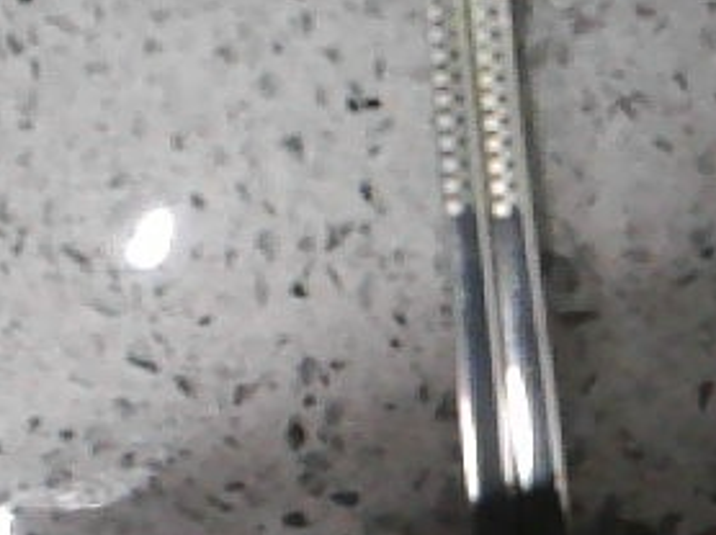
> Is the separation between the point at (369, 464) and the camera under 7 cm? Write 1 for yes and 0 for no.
0
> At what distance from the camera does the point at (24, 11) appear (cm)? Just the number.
12.3
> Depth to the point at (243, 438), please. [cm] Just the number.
12.5
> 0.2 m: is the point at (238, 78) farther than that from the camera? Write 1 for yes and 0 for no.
0
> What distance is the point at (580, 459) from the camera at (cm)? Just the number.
12.1
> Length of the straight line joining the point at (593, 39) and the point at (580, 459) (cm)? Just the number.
4.0
